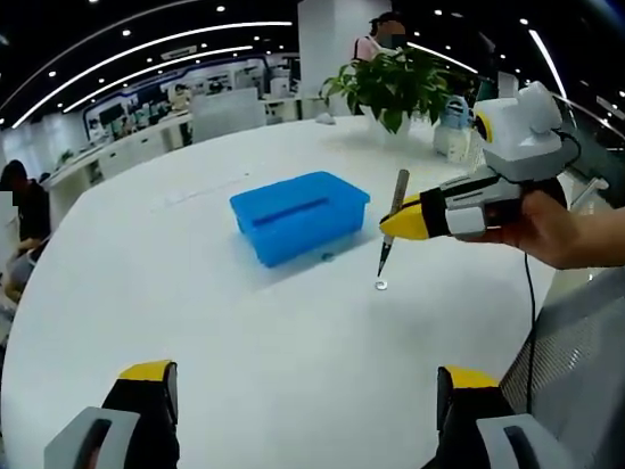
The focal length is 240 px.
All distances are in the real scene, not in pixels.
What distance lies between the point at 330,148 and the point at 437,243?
47.4 centimetres

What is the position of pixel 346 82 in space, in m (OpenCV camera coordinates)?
(0.104, -0.461, 0.616)

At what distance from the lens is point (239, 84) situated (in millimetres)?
4338

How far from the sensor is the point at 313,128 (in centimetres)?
94.7

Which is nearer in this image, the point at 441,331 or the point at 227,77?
the point at 441,331

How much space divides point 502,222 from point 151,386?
0.783 feet

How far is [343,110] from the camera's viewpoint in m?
2.274

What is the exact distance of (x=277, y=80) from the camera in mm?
2744

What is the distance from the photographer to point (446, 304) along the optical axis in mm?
233

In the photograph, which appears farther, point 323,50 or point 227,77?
point 227,77

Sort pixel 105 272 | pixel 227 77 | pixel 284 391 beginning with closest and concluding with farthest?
pixel 284 391 < pixel 105 272 < pixel 227 77

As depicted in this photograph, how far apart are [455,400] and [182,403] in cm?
21.5

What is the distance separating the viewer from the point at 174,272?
291 mm

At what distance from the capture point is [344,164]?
0.573 metres

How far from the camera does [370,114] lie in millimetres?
666

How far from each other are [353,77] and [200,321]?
70.9 cm

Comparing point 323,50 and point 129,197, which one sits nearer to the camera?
point 129,197

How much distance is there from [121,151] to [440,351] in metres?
2.784

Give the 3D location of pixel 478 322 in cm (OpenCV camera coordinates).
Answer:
(18.7, 9.5, 20.8)

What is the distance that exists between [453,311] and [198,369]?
274 mm

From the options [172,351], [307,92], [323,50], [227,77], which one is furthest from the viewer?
[227,77]

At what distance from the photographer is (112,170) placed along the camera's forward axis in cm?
178.7

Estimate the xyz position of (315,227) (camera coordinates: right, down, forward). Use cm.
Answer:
(0.4, -0.9, 29.8)
